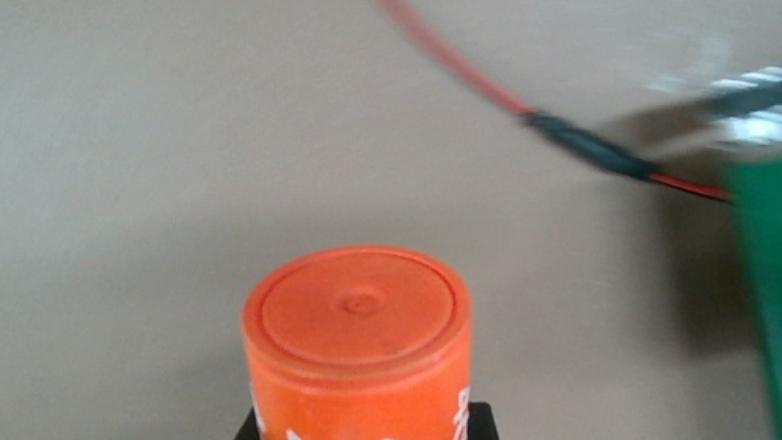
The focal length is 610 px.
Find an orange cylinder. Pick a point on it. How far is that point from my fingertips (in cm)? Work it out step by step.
Where the fingertips would meet: pixel (371, 436), depth ~ 16.4 cm
Orange cylinder: pixel (358, 332), depth ~ 11.9 cm
Forward = object depth - fingertip depth = 11.9 - 16.4 = -4.5 cm
Right of the fingertips ~ 0.0 cm
Down from the fingertips ~ -3.8 cm
Distance = sqrt(forward**2 + right**2 + down**2) = sqrt((-4.5)**2 + 0.0**2 + (-3.8)**2) = 5.9 cm
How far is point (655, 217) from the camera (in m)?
0.27
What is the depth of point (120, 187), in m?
0.28
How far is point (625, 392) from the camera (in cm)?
28.0
